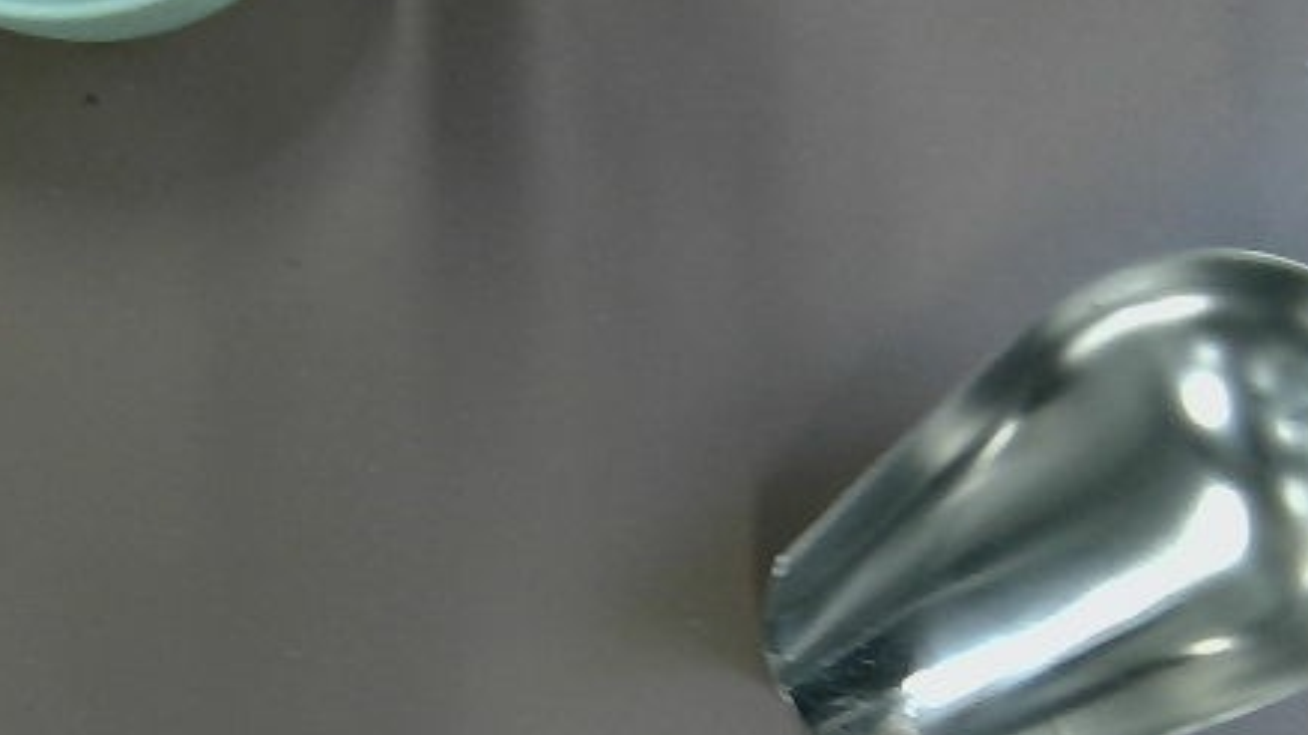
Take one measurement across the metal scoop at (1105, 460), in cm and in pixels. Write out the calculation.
Real size ≈ 9.9 cm
Opposite edges: (1051, 314), (1203, 723)
Size in pixels = √((1203 − 1051)² + (723 − 314)²) = 436 px
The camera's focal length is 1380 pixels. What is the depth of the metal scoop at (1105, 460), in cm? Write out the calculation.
Depth = focal length × real size / size in pixels = 1380 × 9.9 / 436 = 31.3 cm
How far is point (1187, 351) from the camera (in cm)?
30.4
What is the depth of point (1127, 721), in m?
0.315
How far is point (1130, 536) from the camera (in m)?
0.309
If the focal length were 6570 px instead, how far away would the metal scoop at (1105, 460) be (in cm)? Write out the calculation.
Depth = focal length × real size / size in pixels = 6570 × 9.9 / 436 = 149.2 cm
